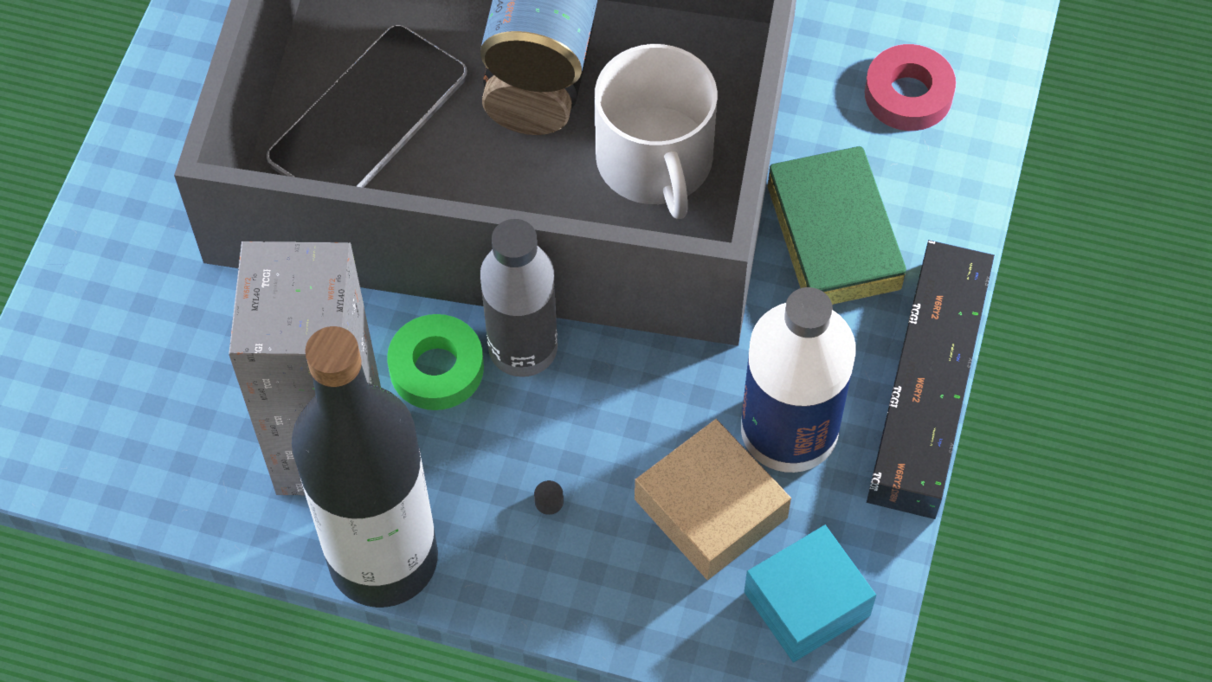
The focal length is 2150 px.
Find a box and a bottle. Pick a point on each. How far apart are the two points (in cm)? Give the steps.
Box: pixel (712, 498), depth ≈ 145.8 cm
Bottle: pixel (796, 382), depth ≈ 139.6 cm
Offset across the image ≈ 9.5 cm
Depth offset = 145.8 - 139.6 = 6.2 cm
Total distance = √(offset across the image² + depth offset²) = √(9.5² + 6.2²) = 11.3 cm
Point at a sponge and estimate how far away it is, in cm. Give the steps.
Location: (836, 225)
Opposite edges: (813, 155), (860, 298)
Span in pixels = √((860 - 813)² + (298 - 155)²) = 151 px
Physical span ≈ 11.7 cm
Depth = focal length × physical span / span in pixels = 2150 × 11.7 / 151 = 166.6 cm
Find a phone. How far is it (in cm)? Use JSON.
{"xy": [369, 111], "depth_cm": 163.9}
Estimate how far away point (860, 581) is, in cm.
142.5
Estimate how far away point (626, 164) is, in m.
1.57
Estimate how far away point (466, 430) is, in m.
1.52
